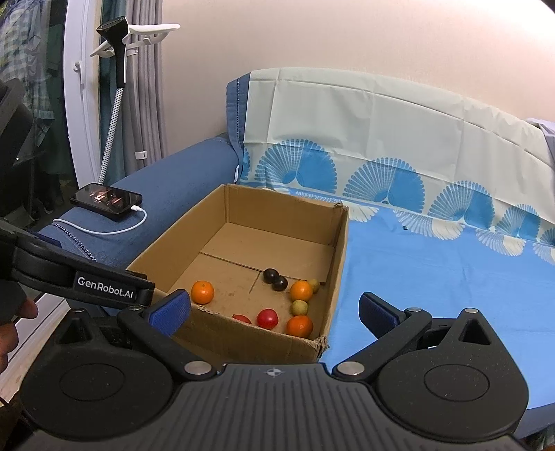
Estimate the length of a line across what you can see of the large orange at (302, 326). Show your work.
Actual size ≈ 3.7 cm
Edges: (286, 326), (313, 326)
Size in pixels = 313 − 286 = 27 px
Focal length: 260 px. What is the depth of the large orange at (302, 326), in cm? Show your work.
Distance from the camera = focal length × actual size / size in pixels = 260 × 3.7 / 27 = 35.6 cm
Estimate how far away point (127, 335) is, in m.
0.075
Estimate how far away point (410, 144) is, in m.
0.689
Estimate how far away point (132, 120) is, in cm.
78.6
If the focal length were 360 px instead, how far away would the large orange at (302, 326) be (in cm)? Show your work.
Distance from the camera = focal length × actual size / size in pixels = 360 × 3.7 / 27 = 49.3 cm
